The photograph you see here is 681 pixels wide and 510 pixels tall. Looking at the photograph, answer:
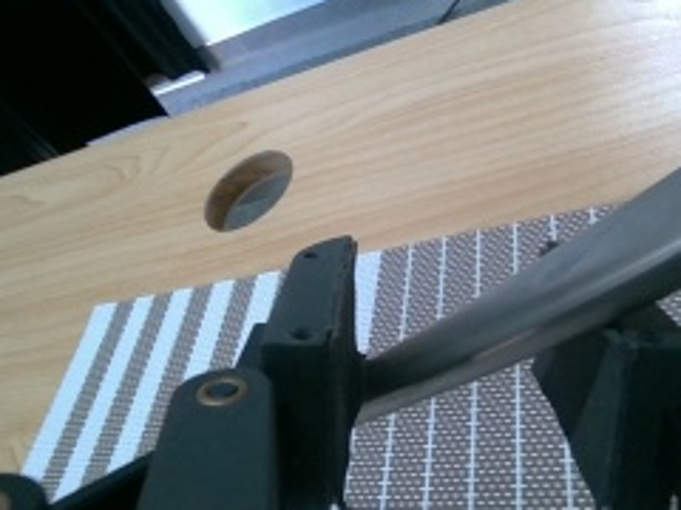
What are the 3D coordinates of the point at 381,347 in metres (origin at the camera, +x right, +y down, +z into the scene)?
(0.014, 0.030, 0.202)

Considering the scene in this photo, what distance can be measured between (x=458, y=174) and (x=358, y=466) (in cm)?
11.3

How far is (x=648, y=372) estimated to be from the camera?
0.07 m

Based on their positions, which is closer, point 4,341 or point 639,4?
point 639,4

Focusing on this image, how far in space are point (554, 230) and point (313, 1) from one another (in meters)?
1.71

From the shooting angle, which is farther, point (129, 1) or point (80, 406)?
point (129, 1)

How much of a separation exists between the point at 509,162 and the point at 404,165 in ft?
0.15

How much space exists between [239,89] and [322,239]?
5.440 ft

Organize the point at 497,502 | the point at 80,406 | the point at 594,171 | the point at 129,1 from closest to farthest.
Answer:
the point at 497,502 → the point at 594,171 → the point at 80,406 → the point at 129,1

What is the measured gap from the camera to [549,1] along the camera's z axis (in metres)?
0.27

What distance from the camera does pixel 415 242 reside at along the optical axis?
0.22 metres

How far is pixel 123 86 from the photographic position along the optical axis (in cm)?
142.3

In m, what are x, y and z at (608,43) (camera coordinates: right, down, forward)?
(0.106, -0.083, 0.234)

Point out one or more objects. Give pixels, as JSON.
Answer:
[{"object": "knife handle", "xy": [648, 239]}]

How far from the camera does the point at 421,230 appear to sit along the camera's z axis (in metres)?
0.23

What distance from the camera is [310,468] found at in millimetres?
80

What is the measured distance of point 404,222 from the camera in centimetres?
23.1

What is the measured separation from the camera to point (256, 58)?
1.89 metres
